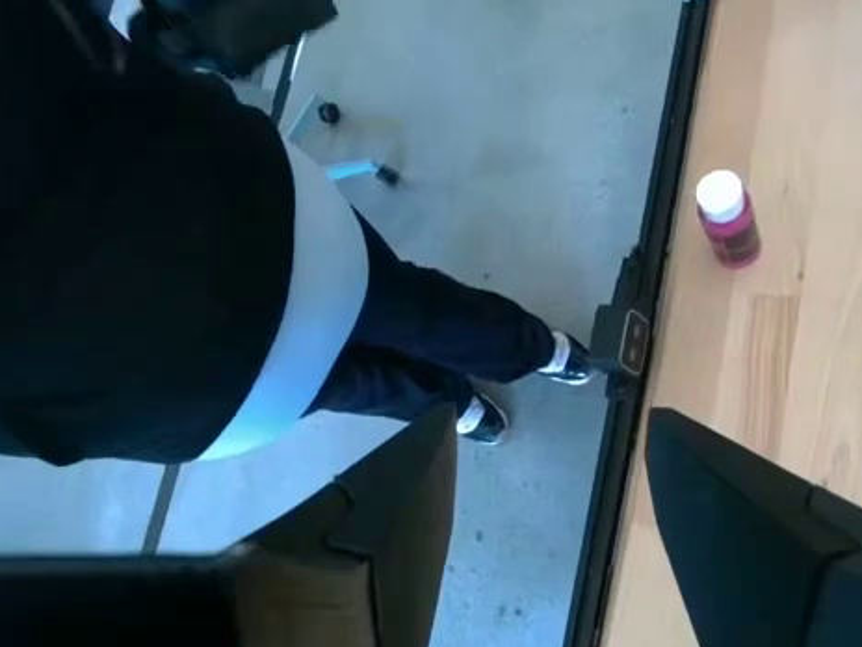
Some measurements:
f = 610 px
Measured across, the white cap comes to 1.1 inches.
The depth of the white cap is 14.6 inches.
